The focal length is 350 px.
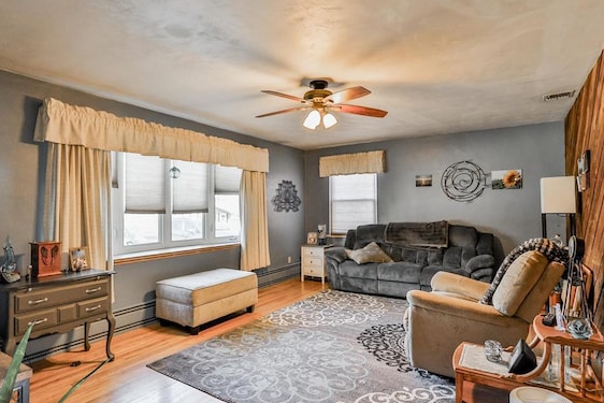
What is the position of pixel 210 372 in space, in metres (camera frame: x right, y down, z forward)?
(-0.74, 1.37, 2.78)

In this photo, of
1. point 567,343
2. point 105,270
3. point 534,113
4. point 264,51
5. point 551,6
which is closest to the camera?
point 567,343

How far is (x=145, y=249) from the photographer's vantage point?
4.11 metres

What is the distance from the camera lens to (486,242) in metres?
5.05

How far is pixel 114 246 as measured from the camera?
377cm

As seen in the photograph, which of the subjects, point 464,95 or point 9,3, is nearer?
point 9,3

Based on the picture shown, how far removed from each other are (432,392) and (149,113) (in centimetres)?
387

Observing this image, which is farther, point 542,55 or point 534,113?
point 534,113

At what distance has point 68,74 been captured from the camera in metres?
2.94

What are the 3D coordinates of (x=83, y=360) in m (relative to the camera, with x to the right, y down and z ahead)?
(-1.92, 1.40, 3.02)

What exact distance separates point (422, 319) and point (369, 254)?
275 centimetres

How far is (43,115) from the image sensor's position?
2.99m

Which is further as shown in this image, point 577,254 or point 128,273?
point 128,273

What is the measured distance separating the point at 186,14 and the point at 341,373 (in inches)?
109

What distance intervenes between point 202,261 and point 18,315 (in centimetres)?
228

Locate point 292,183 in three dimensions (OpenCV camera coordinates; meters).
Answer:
(-0.18, -0.34, 6.59)

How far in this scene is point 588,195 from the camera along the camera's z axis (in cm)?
325

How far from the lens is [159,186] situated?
14.0ft

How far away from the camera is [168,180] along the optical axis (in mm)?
4365

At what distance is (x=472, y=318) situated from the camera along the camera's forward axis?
252cm

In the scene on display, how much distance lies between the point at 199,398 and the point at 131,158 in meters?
2.71

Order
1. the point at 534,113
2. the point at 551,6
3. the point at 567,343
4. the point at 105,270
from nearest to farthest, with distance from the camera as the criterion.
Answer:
the point at 567,343 → the point at 551,6 → the point at 105,270 → the point at 534,113

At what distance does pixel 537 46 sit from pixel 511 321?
197 cm
